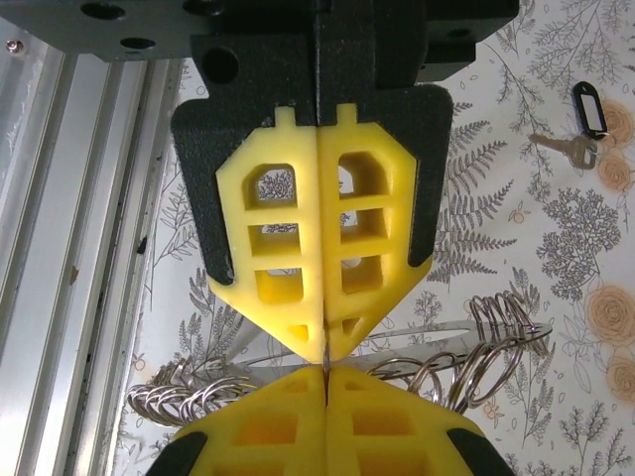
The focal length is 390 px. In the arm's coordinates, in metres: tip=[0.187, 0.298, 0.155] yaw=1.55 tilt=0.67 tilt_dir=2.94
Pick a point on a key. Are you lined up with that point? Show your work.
Key: pixel (576, 148)
Spot straight below the gripper: (287, 350)
Offset right in the image ≈ 0.215 m
Offset up in the image ≈ 0.141 m
Image right, in the arm's axes = (cos(yaw), sin(yaw)) = (cos(1.55), sin(1.55)) = (0.021, 1.000)
Image up, in the arm's axes = (-sin(yaw), cos(yaw)) = (-1.000, 0.021)
Move = offset right * image right + offset up * image up = 0.215 * (0.021, 1.000) + 0.141 * (-1.000, 0.021) = (-0.136, 0.218) m
Target = tip + move = (0.187, 0.298) + (-0.136, 0.218) = (0.051, 0.516) m
Distance to move = sqrt((-0.136)^2 + 0.218^2) = 0.257 m
Lined up (within 0.02 m)? 0.257 >= 0.02, so no
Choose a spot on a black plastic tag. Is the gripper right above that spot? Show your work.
Black plastic tag: pixel (585, 94)
Spot straight below the gripper: (287, 350)
Offset right in the image ≈ 0.227 m
Offset up in the image ≈ 0.185 m
Image right, in the arm's axes = (cos(yaw), sin(yaw)) = (cos(1.55), sin(1.55)) = (0.021, 1.000)
Image up, in the arm's axes = (-sin(yaw), cos(yaw)) = (-1.000, 0.021)
Move = offset right * image right + offset up * image up = 0.227 * (0.021, 1.000) + 0.185 * (-1.000, 0.021) = (-0.180, 0.231) m
Target = tip + move = (0.187, 0.298) + (-0.180, 0.231) = (0.007, 0.529) m
Distance to move = sqrt((-0.180)^2 + 0.231^2) = 0.293 m
Lined up (within 0.02 m)? 0.293 >= 0.02, so no
